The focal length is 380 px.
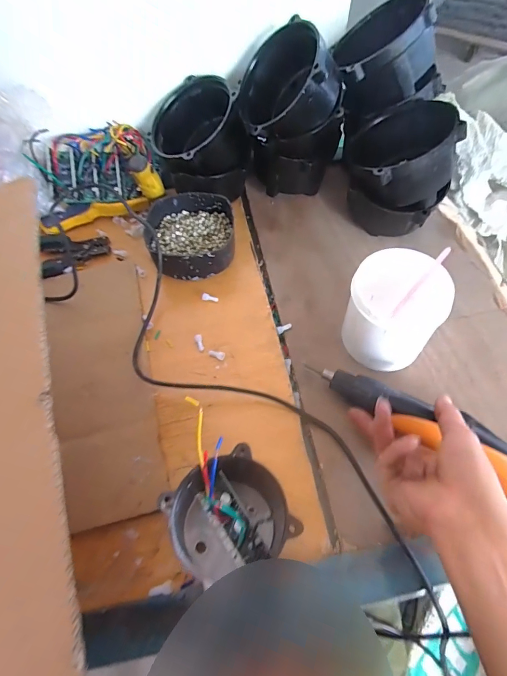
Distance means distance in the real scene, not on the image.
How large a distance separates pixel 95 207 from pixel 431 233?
504 millimetres

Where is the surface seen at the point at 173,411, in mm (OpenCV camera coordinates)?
(-88, 81, 419)

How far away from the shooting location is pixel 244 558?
1.085ft

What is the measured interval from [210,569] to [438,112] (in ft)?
1.909

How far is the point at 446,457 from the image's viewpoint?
0.299m

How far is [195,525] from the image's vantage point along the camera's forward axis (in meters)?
0.347

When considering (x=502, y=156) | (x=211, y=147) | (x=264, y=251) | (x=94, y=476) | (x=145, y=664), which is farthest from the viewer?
(x=145, y=664)

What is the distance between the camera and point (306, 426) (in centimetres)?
41.7

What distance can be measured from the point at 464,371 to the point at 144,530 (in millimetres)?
383

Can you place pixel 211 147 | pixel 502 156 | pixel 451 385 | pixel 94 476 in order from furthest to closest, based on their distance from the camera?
pixel 502 156
pixel 211 147
pixel 451 385
pixel 94 476

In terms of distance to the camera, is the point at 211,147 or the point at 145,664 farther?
the point at 145,664

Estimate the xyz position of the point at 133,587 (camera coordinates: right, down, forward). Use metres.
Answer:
(-0.106, 0.221, 0.335)

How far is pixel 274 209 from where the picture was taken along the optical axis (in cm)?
59.3

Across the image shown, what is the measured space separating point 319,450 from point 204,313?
0.725 feet

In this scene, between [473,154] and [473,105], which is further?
[473,105]

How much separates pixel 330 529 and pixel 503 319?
328 mm

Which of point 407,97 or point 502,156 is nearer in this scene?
point 407,97

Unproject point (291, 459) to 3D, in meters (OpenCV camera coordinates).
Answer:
(0.039, 0.124, 0.384)

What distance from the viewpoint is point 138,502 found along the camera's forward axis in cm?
36.8

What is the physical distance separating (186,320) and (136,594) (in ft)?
0.960

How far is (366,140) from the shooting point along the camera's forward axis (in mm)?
506

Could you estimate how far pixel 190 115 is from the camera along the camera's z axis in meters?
0.560

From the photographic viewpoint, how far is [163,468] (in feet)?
1.260
